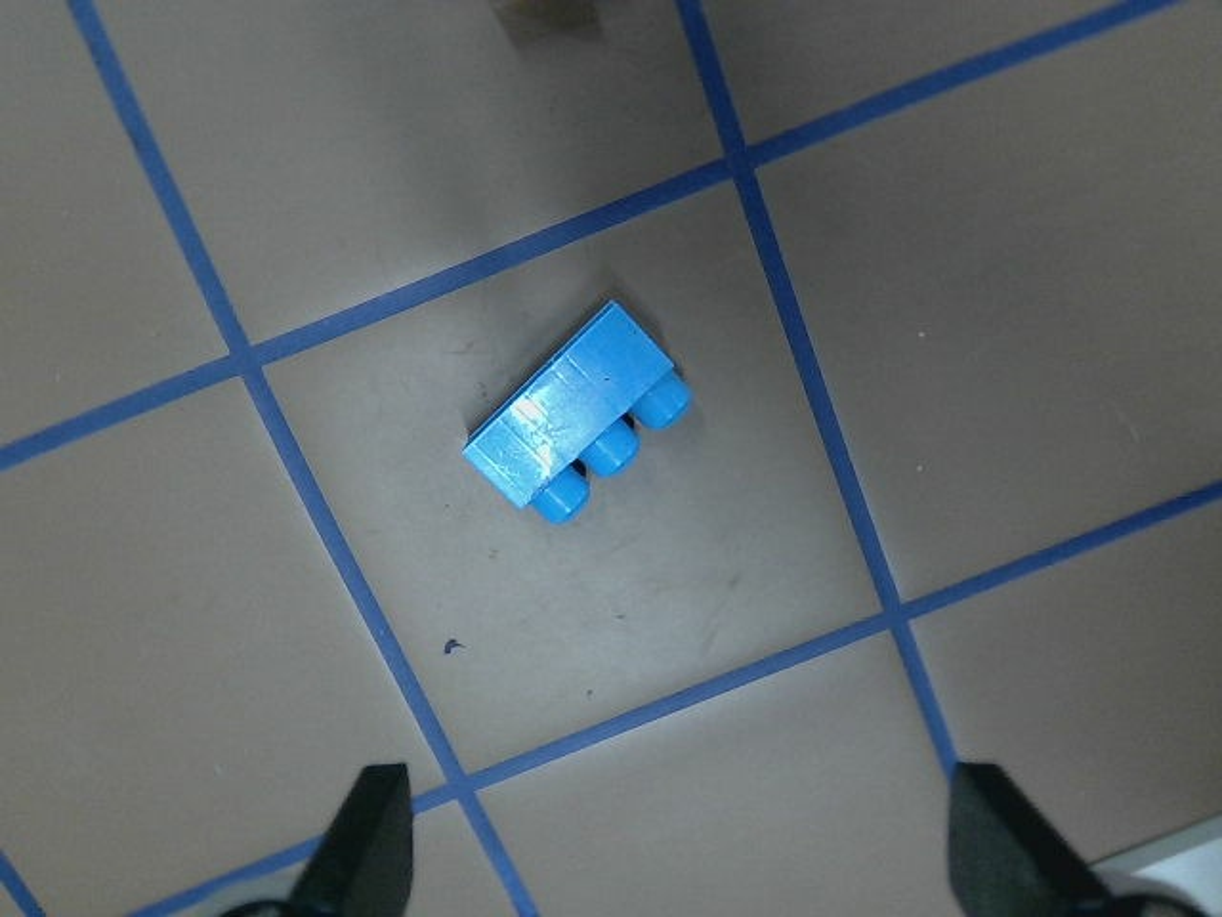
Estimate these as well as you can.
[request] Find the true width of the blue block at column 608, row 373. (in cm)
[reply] ~6cm.
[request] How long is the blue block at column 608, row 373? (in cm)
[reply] ~9cm.
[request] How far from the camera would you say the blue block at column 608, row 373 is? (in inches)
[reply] ~15in.
